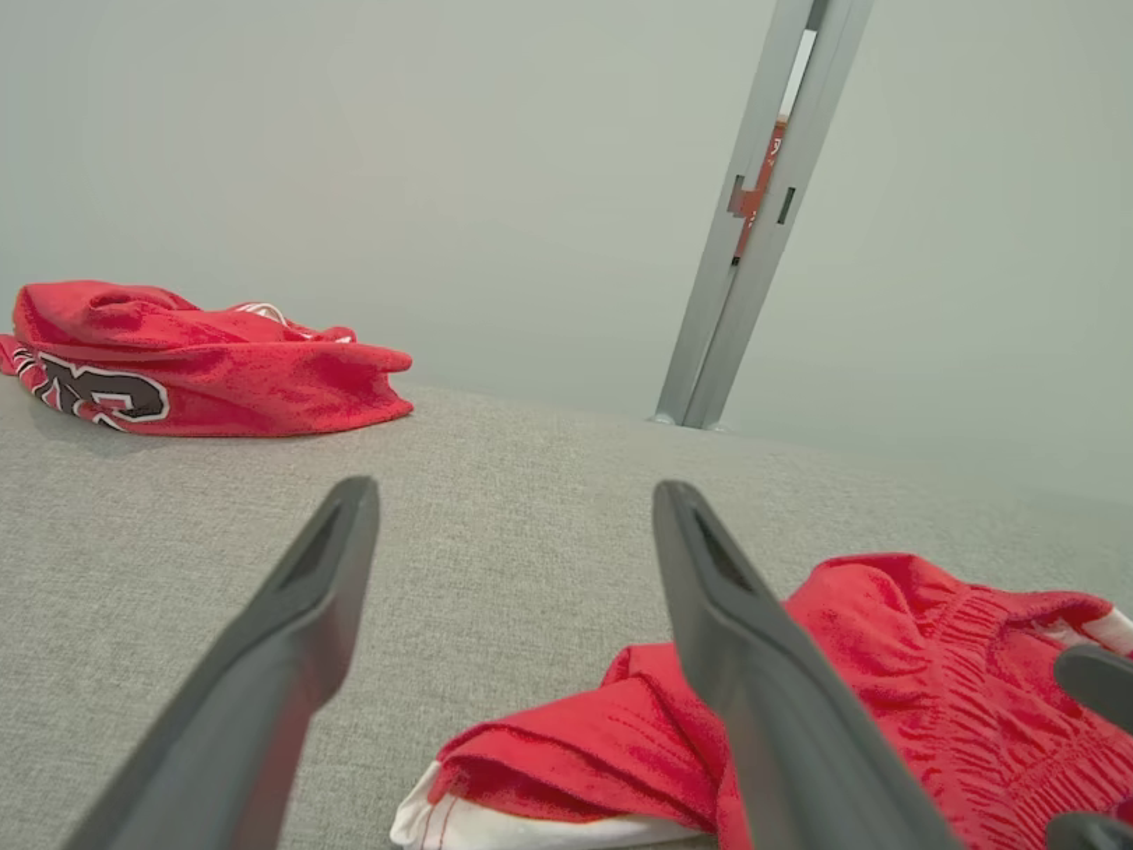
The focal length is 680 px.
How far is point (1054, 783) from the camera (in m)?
0.17
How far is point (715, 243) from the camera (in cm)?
68.3
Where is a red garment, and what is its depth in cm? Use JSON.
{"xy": [137, 362], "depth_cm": 32.8}
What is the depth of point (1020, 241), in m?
0.66
